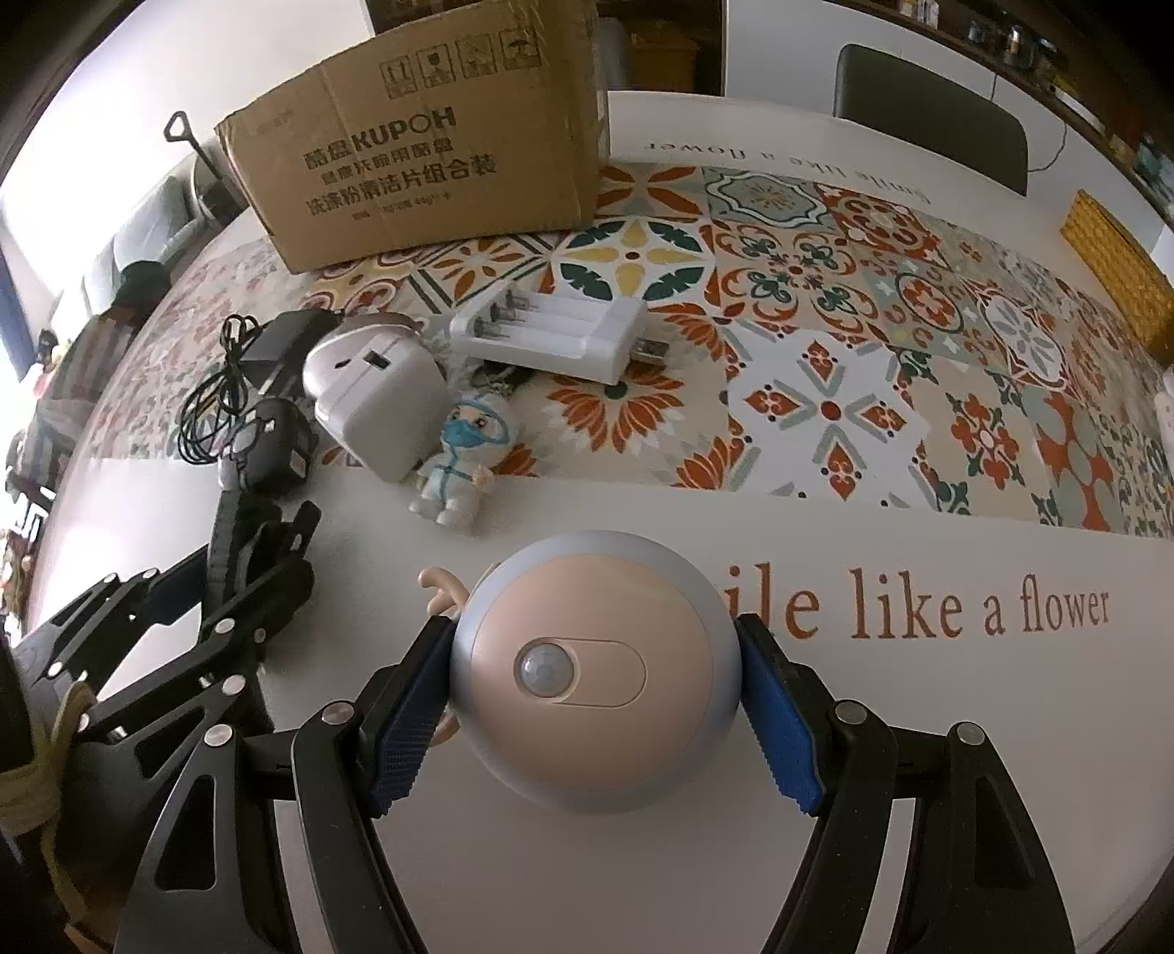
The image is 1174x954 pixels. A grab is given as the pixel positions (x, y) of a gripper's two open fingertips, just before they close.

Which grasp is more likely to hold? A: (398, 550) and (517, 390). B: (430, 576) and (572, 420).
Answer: A

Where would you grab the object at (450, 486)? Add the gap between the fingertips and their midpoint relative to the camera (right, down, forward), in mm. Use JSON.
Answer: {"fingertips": [[420, 560], [518, 392]], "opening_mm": 76, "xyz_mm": [-45, -13, 162]}

